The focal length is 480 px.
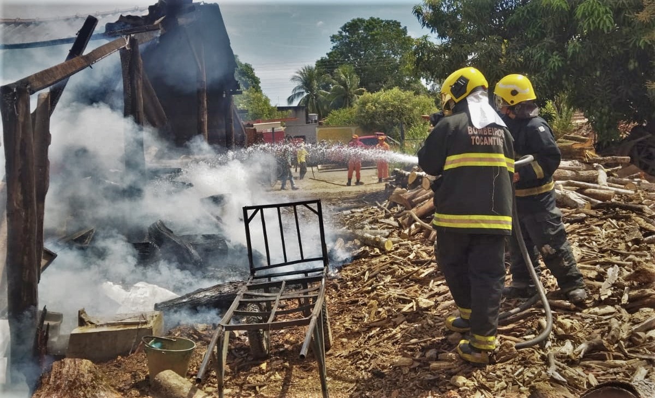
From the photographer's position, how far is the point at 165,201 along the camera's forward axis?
774 cm

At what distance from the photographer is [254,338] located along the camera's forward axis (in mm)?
4434

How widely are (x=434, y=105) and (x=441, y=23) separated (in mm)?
19825

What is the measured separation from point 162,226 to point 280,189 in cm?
1037

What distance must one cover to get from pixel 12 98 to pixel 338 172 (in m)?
19.6

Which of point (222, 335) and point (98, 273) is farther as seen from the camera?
point (98, 273)

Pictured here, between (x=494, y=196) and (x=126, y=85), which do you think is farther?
(x=126, y=85)

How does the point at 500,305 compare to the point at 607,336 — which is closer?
the point at 607,336

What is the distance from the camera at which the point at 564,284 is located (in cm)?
400

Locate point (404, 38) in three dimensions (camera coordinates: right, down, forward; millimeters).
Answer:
(6728, -13978, 41406)

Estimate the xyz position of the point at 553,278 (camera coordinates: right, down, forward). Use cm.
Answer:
(215, 76, 452)

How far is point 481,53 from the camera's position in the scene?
36.2 ft

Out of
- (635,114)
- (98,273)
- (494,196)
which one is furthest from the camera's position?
(635,114)

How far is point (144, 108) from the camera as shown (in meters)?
7.20

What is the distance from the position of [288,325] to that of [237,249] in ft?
13.0

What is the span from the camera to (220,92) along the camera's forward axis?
1315cm

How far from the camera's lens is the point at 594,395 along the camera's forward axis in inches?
106

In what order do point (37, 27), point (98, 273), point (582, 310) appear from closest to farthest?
point (582, 310) → point (98, 273) → point (37, 27)

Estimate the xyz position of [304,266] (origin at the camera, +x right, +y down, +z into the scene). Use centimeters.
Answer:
(-31, 93, 657)

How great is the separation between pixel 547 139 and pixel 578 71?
8.11 meters

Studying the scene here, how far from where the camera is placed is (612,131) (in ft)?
35.7

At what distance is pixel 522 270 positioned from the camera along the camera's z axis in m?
4.25

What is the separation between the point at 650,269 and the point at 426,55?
30.7ft
